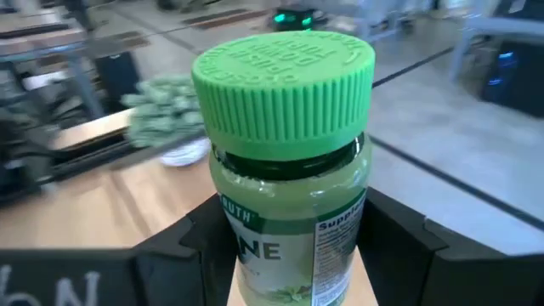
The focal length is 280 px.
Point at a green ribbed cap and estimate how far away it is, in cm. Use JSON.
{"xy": [284, 82], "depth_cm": 5.3}
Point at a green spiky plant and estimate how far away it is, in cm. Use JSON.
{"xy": [165, 116], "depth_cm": 39.9}
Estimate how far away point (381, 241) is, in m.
0.08
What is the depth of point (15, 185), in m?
0.42
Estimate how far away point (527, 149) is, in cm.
160.9
